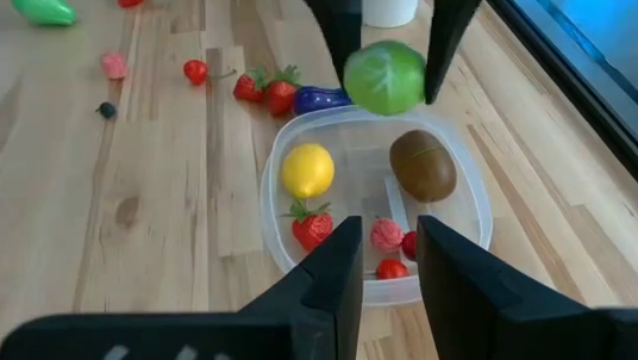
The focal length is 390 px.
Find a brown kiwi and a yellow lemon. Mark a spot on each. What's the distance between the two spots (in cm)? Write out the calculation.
Brown kiwi: at (423, 165), depth ≈ 32.2 cm
Yellow lemon: at (307, 171), depth ≈ 32.3 cm
Difference across the image ≈ 9.6 cm
Depth difference = 32.3 - 32.2 = 0.1 cm
Distance = √(difference across the image² + depth difference²) = √(9.6² + 0.1²) = 9.6 cm
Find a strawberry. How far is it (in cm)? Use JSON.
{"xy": [313, 227], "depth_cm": 31.0}
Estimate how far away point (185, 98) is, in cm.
41.5
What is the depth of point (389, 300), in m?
0.295
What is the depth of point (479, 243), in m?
0.330
